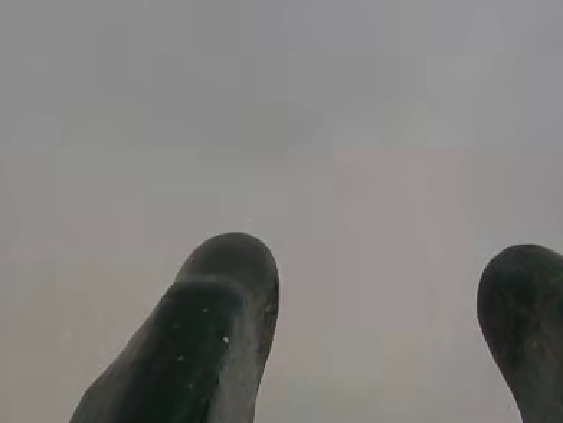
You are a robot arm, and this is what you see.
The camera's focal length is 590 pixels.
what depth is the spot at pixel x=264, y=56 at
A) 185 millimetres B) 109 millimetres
A) 185 millimetres
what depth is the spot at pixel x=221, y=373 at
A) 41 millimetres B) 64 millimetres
B) 64 millimetres
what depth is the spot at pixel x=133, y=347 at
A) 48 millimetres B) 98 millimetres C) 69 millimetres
C) 69 millimetres
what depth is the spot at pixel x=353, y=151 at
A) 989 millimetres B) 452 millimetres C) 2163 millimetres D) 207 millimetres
D) 207 millimetres
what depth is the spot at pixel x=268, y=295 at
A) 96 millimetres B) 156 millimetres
A) 96 millimetres
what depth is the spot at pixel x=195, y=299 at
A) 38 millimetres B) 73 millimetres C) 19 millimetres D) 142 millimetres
B) 73 millimetres
